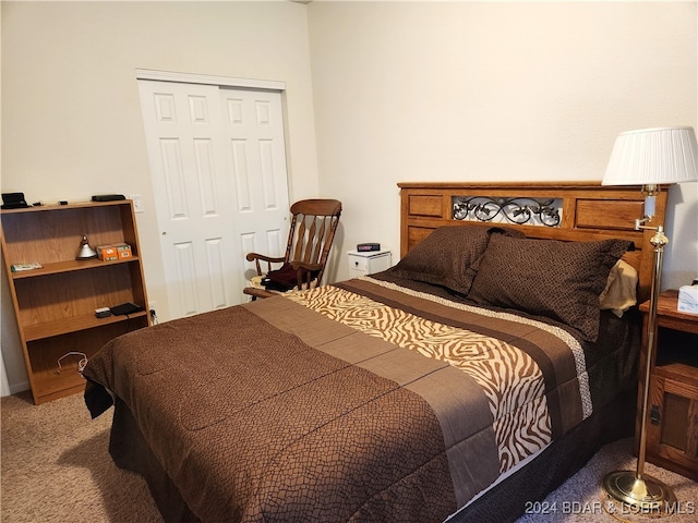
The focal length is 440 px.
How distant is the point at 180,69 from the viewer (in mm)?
3186

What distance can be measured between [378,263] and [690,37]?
209cm

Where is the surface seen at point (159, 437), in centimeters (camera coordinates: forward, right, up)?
(134, -58, -54)

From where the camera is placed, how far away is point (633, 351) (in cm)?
192

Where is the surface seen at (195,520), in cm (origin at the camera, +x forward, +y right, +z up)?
(134, -47, -79)

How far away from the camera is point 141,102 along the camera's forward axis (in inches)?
121

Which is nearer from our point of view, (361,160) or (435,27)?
(435,27)

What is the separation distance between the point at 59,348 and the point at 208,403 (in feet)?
7.19

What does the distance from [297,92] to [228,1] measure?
831 mm

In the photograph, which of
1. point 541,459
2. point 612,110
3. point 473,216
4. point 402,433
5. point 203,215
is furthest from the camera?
point 203,215

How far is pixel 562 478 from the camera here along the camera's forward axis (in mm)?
1757

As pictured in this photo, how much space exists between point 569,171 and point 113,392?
7.84 feet

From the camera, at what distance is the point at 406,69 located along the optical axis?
300 centimetres

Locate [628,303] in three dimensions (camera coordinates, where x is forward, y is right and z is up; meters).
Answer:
(1.91, 1.22, -0.18)

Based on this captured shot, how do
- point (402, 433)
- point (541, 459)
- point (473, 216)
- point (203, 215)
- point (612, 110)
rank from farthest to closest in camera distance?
point (203, 215), point (473, 216), point (612, 110), point (541, 459), point (402, 433)

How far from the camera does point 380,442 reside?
1.12 m

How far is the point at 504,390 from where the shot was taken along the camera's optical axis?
4.58 ft

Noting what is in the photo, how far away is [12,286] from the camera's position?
248cm

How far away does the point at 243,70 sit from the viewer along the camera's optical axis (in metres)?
3.48

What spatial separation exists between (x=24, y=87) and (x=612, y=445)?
3729 mm

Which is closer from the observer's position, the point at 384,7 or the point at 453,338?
the point at 453,338

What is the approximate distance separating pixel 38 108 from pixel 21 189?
1.67ft
